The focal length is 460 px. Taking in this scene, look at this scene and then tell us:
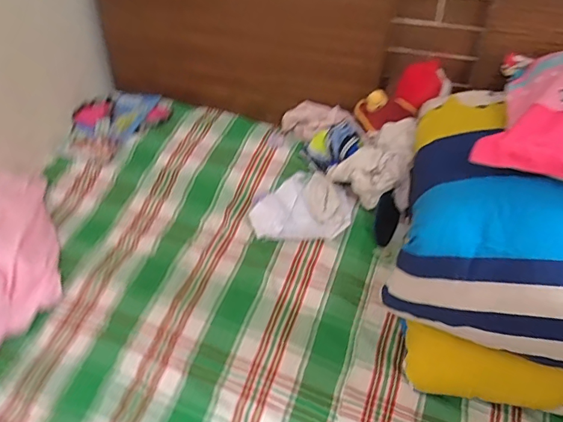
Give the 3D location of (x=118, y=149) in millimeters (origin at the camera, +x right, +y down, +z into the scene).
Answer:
(-424, -159, 1214)

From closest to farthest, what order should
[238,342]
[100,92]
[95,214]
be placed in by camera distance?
[238,342], [95,214], [100,92]

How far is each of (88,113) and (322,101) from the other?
66.9cm

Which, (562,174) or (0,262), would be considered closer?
(562,174)

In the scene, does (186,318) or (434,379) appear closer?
(434,379)

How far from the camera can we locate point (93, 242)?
41.50 inches

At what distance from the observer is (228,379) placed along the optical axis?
0.835 metres

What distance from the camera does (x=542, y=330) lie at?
0.624 metres

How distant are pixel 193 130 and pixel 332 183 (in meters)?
0.445

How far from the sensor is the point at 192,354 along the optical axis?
86.9cm

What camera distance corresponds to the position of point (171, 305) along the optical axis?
3.054 ft

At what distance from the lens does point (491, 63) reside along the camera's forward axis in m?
0.993

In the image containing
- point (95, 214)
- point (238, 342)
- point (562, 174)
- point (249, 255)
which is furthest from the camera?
point (95, 214)

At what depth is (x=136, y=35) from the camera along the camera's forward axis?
1.155 meters

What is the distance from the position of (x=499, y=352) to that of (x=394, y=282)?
0.186m

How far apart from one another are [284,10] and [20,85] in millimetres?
616

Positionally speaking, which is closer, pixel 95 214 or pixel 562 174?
pixel 562 174

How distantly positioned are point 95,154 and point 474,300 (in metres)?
0.988

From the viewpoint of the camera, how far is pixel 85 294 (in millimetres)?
973

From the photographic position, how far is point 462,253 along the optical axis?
26.09 inches

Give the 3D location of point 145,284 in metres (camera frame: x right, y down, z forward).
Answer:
(-0.280, 0.152, 0.964)

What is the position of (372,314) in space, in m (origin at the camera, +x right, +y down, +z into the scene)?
(0.173, 0.197, 0.867)

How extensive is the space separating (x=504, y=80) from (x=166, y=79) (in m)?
0.847
